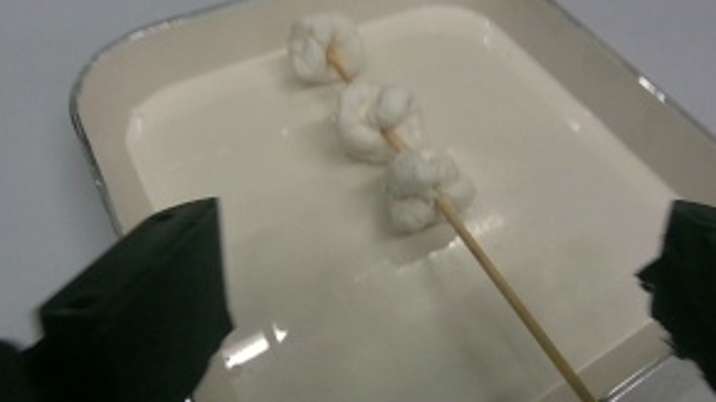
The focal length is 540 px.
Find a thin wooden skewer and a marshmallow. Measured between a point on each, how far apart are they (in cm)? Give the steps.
Thin wooden skewer: at (443, 203), depth: about 14.1 cm
Marshmallow: at (322, 38), depth: about 17.4 cm
Gap in the image plane: about 6.5 cm
Depth gap = 17.4 - 14.1 = 3.3 cm
Distance = sqrt(gap in the image plane^2 + depth gap^2) = sqrt(6.5^2 + 3.3^2) = 7.3 cm
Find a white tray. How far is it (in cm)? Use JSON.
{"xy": [381, 395], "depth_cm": 12.1}
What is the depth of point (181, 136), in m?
0.159
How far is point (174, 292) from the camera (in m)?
0.077
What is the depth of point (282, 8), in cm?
17.6
